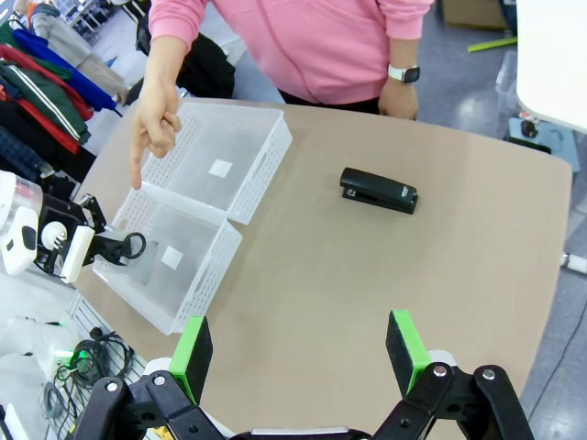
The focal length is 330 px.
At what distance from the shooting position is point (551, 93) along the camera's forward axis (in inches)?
17.76

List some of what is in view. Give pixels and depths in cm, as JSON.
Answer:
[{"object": "stapler", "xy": [378, 189], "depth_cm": 46.7}]

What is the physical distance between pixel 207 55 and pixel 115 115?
147.6 cm

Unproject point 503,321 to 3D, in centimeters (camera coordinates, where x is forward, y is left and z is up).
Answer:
(37.0, -27.7, -12.6)

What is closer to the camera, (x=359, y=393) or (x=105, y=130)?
(x=359, y=393)

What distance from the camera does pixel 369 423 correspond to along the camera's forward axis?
0.388 m

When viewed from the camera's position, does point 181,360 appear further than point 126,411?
Yes

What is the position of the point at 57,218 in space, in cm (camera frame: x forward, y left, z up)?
(36.5, 31.5, 1.0)

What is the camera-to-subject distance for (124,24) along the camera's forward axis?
397.2cm

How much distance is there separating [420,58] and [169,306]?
1.926m

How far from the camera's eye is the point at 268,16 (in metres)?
0.508

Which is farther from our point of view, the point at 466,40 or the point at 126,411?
the point at 466,40

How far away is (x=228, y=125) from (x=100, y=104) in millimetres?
1576

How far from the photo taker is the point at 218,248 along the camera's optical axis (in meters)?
0.527

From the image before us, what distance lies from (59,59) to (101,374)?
5.914ft

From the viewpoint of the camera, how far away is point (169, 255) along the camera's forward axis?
0.637 meters

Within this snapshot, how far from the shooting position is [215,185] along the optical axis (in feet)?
2.171

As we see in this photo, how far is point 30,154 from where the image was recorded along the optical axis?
141.7cm
